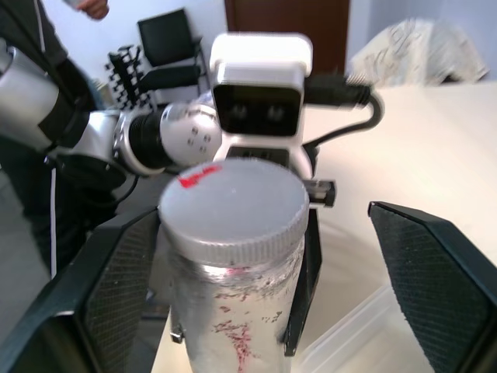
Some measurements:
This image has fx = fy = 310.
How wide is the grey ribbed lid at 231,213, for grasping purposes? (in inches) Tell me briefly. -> Width-wise, the grey ribbed lid at 231,213 comes in at 2in.
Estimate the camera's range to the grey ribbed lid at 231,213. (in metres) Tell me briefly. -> The camera sees the grey ribbed lid at 231,213 at a depth of 0.09m.
